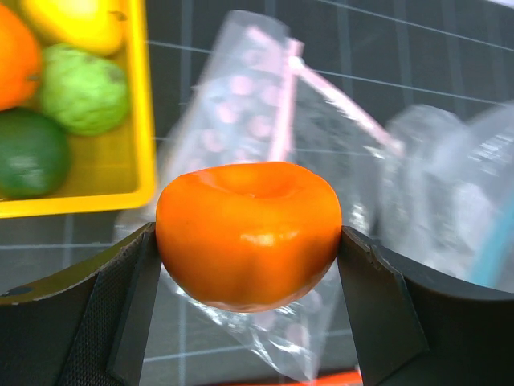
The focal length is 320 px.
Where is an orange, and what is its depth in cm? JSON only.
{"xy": [249, 232], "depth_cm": 10.5}
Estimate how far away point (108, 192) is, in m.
0.297
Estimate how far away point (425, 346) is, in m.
0.072
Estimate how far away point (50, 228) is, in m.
0.281
